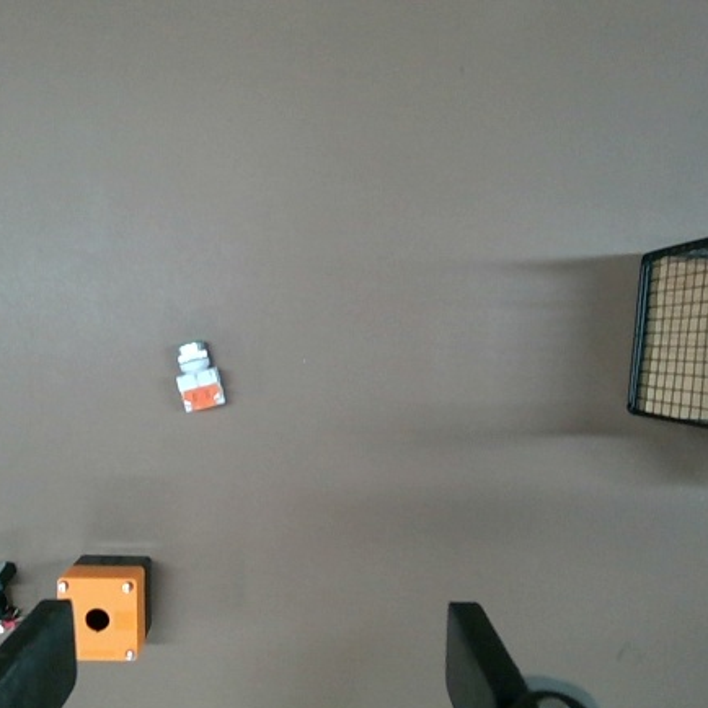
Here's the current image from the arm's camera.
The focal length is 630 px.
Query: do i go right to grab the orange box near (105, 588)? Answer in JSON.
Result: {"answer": false}
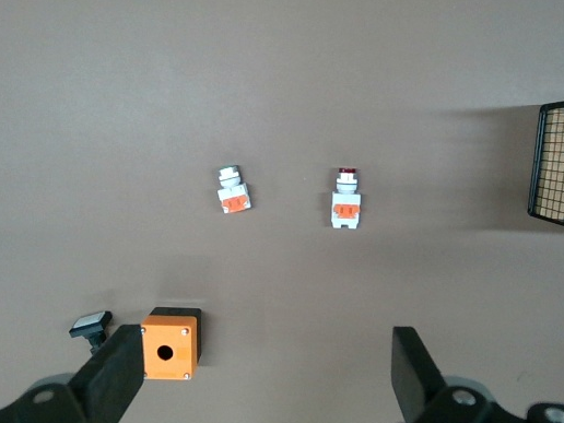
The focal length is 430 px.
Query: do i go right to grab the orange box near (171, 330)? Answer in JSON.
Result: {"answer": false}
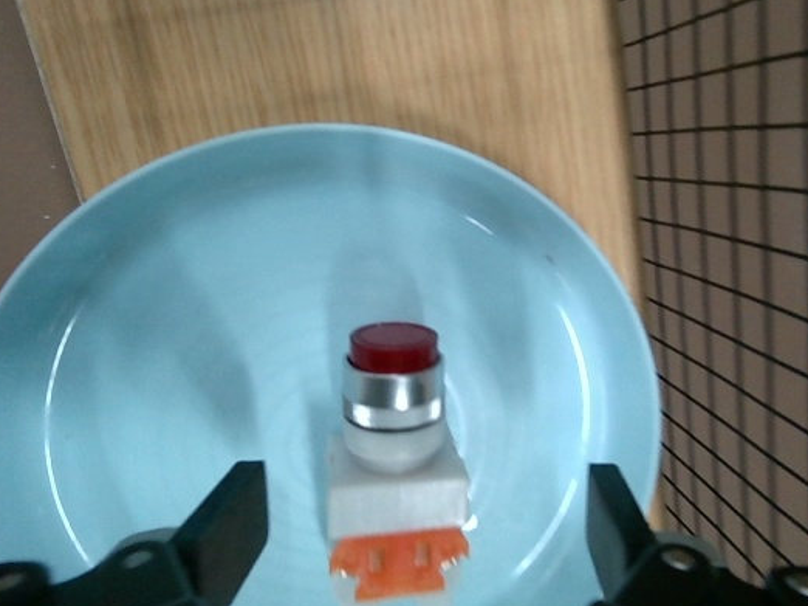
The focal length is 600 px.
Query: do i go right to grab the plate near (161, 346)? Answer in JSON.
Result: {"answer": false}
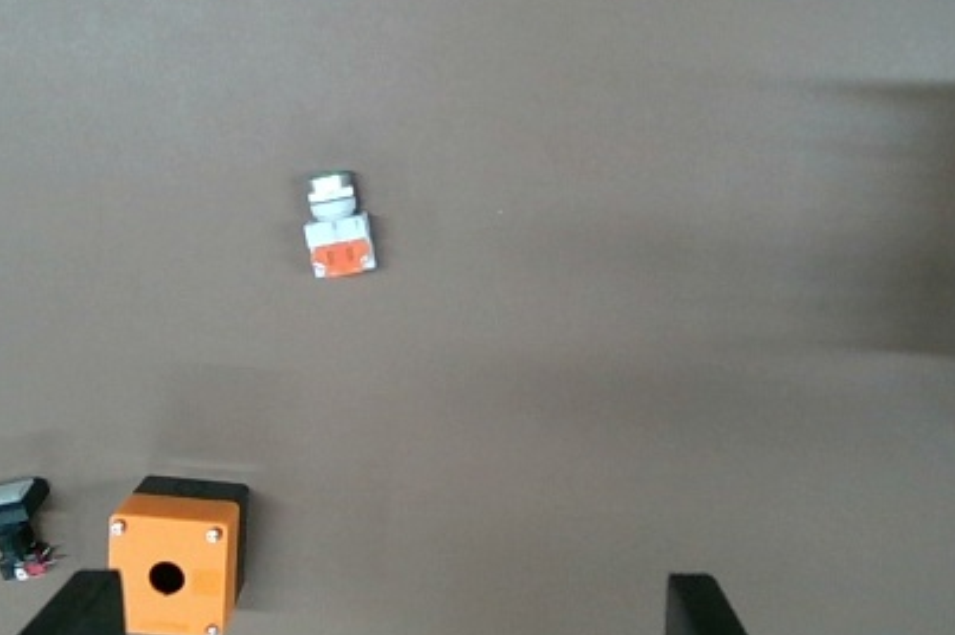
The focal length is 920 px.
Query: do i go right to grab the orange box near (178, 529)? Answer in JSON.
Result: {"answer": false}
